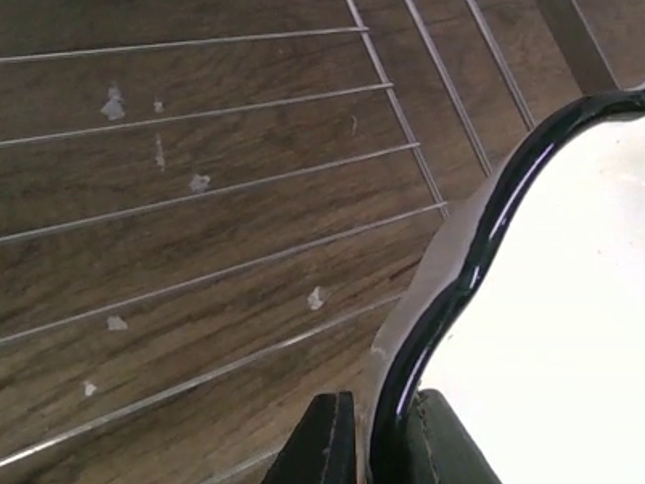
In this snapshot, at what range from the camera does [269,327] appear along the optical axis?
9.87 inches

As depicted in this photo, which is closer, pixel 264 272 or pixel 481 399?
pixel 481 399

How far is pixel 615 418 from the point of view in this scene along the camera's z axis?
120mm

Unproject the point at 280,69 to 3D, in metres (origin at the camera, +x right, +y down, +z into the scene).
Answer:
(-0.019, -0.080, 0.290)

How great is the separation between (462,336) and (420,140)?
0.727ft

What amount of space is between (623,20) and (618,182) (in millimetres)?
387

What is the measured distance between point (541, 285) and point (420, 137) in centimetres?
21.4

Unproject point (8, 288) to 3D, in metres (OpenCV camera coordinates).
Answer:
(-0.103, 0.015, 0.218)

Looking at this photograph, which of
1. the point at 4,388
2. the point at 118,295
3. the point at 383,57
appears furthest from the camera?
the point at 383,57

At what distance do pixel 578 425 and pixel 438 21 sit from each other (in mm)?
279

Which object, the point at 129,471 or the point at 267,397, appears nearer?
the point at 129,471

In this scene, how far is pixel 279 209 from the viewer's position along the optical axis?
268 millimetres

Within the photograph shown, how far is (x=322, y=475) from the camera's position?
6.8 cm

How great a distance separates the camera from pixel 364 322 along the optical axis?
0.268m

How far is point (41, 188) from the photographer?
0.760 ft

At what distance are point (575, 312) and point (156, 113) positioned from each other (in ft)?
0.641

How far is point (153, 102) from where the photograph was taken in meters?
0.260

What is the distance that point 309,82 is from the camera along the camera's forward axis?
0.295 metres

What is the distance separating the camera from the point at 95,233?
23.5cm

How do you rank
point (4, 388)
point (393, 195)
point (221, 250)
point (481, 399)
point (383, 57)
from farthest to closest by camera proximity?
point (383, 57) > point (393, 195) > point (221, 250) > point (4, 388) > point (481, 399)

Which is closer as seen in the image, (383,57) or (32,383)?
(32,383)

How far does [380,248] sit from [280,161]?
5.9 cm

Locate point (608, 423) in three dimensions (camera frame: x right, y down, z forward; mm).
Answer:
(55, 35, 119)
